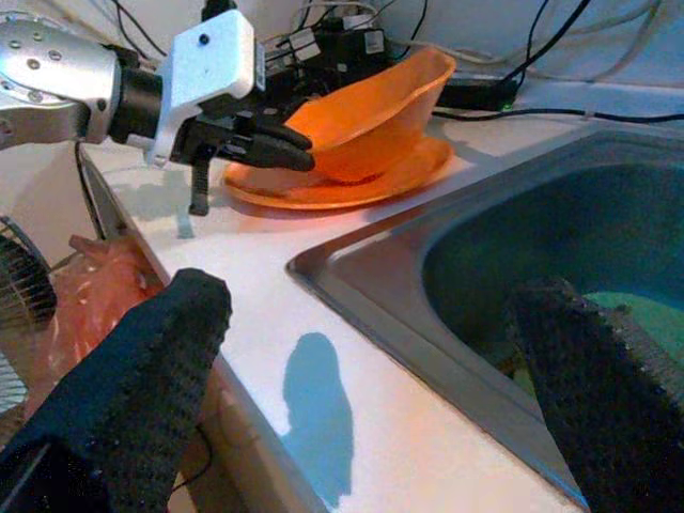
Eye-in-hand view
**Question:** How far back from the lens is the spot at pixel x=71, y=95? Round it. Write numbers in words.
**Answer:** Twenty-four centimetres.

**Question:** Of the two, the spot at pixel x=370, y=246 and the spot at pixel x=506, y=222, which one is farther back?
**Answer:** The spot at pixel x=506, y=222.

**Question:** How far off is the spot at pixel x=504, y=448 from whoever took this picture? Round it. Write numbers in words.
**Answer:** Seventeen centimetres.

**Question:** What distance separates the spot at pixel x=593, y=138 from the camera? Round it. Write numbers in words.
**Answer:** Forty-five centimetres.

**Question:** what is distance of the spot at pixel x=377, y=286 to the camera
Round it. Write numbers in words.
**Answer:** Twenty-seven centimetres.

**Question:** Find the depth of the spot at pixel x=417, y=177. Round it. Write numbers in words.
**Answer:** Thirty-nine centimetres.

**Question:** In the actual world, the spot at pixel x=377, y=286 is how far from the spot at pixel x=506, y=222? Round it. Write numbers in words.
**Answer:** Seventeen centimetres.

